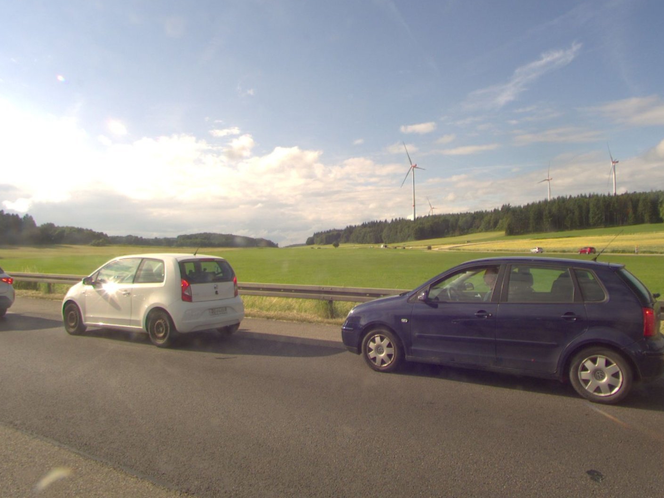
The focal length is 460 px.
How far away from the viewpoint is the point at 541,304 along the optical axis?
562 centimetres

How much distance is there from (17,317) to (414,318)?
9.93m

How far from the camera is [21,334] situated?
860cm

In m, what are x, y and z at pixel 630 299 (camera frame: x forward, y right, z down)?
(4.47, 2.95, 0.48)

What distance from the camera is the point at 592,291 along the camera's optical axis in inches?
190

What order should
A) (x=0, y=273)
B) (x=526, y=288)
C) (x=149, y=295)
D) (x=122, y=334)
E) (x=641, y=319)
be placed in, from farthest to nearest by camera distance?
1. (x=0, y=273)
2. (x=122, y=334)
3. (x=149, y=295)
4. (x=526, y=288)
5. (x=641, y=319)

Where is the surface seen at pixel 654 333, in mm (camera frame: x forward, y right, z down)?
(4345, 3104, 779)

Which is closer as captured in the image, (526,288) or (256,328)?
(526,288)

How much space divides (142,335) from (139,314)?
969 millimetres

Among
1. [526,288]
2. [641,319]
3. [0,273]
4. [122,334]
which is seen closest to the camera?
[641,319]

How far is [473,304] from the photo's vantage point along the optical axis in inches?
263

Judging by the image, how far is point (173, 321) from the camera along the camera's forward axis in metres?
7.26

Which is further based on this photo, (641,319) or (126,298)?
(126,298)

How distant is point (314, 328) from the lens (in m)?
9.31

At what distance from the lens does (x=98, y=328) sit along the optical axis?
9279 mm

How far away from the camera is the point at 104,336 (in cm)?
838

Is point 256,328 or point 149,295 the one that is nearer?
point 149,295

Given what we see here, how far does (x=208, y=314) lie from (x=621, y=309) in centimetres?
588

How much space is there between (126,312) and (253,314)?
3.53m

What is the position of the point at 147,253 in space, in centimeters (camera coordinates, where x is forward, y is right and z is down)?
(833, -327, 7)

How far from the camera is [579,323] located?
15.2ft

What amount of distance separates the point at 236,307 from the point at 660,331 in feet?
20.4

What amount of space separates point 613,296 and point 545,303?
3.65 ft
